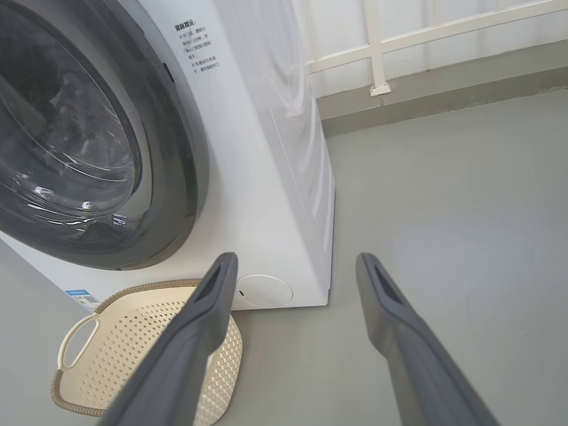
Q: How much more distant from the viewpoint is the surface at (451, 101) than the surface at (227, 182)? [mm]
A: 630
Q: Checking: how far is the surface at (499, 141) from my camera right now? [mm]
A: 816
Q: Compute the depth of the surface at (553, 175) in camera coordinates. [mm]
A: 648
Q: How far is the surface at (406, 120) from me, looking through this camera? [mm]
A: 1083
Q: Distance of the surface at (406, 120) relative to the surface at (499, 141)? [mm]
A: 338
Q: From where this photo was taken, how far away is the surface at (464, 313)? [mm]
A: 479
Q: Quick one: depth of the surface at (379, 394)? [mm]
A: 427
